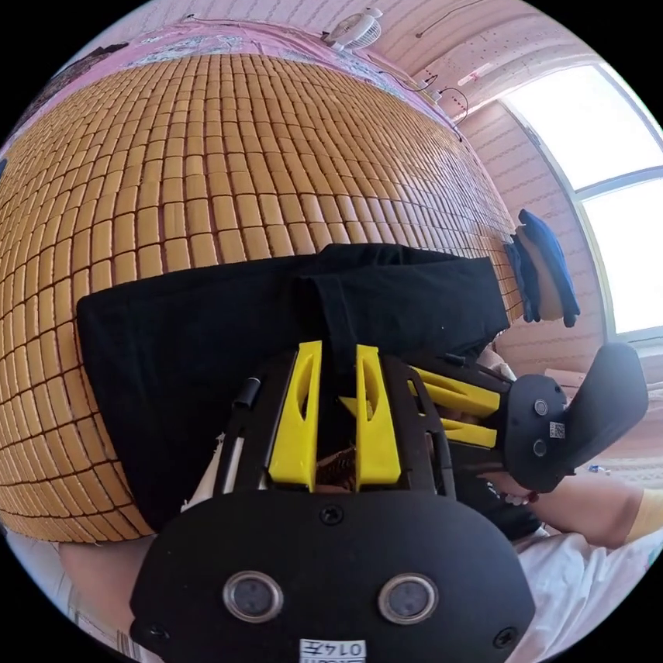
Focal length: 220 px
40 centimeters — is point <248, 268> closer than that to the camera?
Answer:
Yes.
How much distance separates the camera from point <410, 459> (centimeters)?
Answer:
Close to 6.0 centimeters.
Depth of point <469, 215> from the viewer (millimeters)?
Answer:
Looks like 456 millimeters.
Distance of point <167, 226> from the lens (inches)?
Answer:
About 6.2 inches from the camera.
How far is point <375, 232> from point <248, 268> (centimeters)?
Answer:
Just about 18.0 centimeters.
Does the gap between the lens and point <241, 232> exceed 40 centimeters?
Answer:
No.
